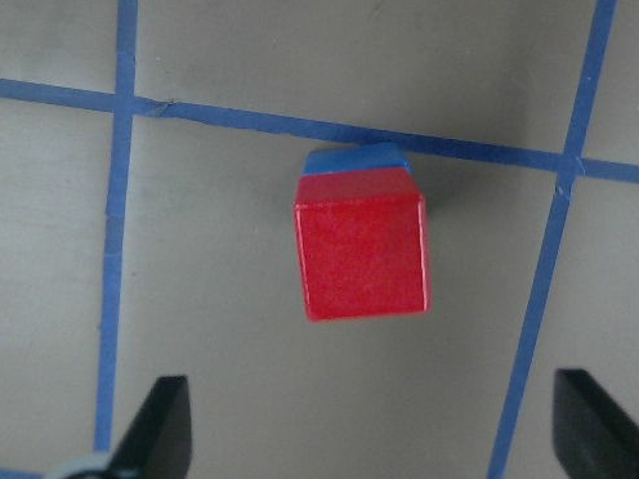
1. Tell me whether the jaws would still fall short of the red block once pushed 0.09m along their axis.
nope
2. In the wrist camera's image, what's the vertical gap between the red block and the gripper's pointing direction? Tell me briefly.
0.034m up relative to the gripper axis.
